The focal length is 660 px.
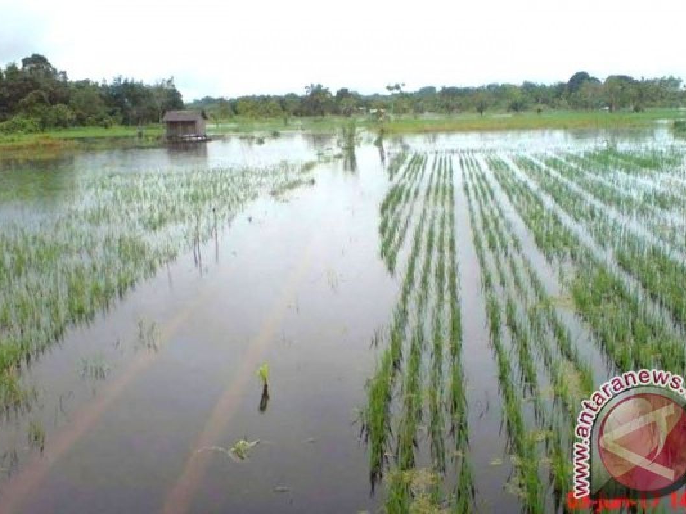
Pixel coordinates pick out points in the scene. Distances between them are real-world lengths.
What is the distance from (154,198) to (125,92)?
1730 inches

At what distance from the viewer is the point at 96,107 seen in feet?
172

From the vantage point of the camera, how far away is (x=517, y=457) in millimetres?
3857

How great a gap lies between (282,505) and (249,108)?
66.6m

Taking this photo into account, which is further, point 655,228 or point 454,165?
point 454,165

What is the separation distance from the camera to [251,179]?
64.2 ft

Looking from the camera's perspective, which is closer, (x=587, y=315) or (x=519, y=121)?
(x=587, y=315)

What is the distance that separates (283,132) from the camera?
4949 centimetres

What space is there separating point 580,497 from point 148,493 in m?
2.35

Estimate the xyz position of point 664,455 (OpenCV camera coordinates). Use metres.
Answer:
(1.74, 1.07, 3.59)

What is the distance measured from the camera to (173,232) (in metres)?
11.5

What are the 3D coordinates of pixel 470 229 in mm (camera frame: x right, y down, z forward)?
(2093, -458, 10809)

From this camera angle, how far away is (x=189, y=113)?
1598 inches

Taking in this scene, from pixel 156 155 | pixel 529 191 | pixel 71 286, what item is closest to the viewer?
pixel 71 286

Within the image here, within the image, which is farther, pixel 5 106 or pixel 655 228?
pixel 5 106

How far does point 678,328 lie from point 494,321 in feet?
5.07

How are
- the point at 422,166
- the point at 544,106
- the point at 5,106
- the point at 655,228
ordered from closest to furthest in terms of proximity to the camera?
the point at 655,228, the point at 422,166, the point at 5,106, the point at 544,106

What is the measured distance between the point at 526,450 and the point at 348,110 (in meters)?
64.7

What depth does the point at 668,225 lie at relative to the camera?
33.0ft

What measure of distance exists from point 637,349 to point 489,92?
231 feet

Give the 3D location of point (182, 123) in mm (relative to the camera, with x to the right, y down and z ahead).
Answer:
(-9991, -8292, 40877)

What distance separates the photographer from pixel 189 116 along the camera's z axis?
40476 millimetres

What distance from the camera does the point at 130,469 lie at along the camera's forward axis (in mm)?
4015
